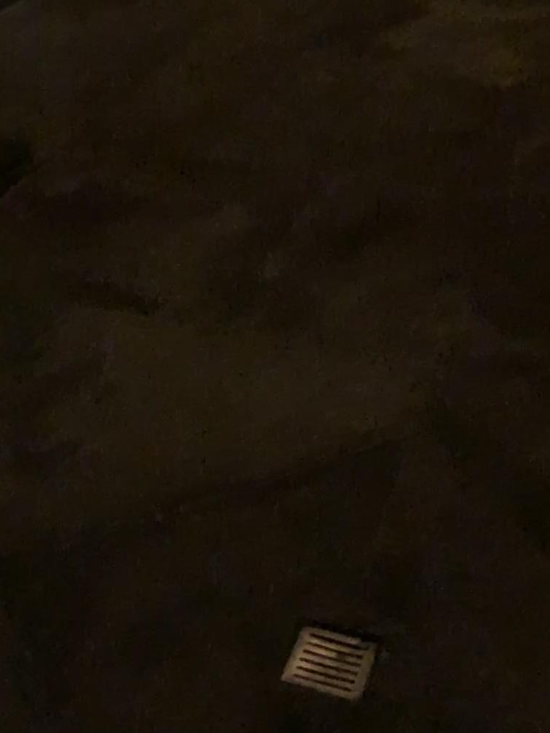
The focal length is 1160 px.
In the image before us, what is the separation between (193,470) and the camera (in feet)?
8.13

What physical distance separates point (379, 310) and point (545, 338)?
1.37ft

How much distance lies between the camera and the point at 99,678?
199 centimetres

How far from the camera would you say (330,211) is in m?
3.52

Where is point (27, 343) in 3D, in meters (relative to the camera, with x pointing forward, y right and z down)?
(2.91, -0.62, -0.06)

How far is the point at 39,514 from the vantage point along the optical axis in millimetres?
2357

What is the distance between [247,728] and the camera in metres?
1.90

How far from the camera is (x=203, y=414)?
265 centimetres

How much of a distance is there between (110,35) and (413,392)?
2.89 m

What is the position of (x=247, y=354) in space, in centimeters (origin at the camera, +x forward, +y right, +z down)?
(286, -7, -3)

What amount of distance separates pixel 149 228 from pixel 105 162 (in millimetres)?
531

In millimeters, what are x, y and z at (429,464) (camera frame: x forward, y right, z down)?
(2492, 327, 208)

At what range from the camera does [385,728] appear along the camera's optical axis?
1902 mm

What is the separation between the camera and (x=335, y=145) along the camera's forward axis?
393 centimetres

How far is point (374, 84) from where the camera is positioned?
173 inches

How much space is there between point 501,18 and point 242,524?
11.3 ft
